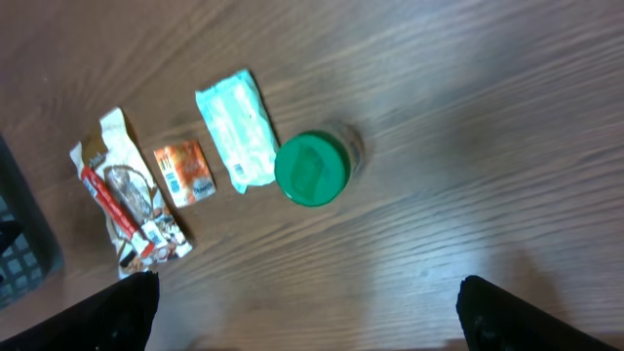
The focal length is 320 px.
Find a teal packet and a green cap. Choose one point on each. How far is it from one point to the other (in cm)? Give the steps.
Teal packet: pixel (230, 106), depth ≈ 35.2 cm
Green cap: pixel (313, 164), depth ≈ 27.3 cm
Gap across the image ≈ 11.3 cm
Depth gap = 35.2 - 27.3 = 7.9 cm
Straight-line distance = √(gap across the image² + depth gap²) = √(11.3² + 7.9²) = 13.8 cm
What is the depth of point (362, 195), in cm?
35.2
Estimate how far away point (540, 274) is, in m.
0.310
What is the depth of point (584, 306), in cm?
30.4
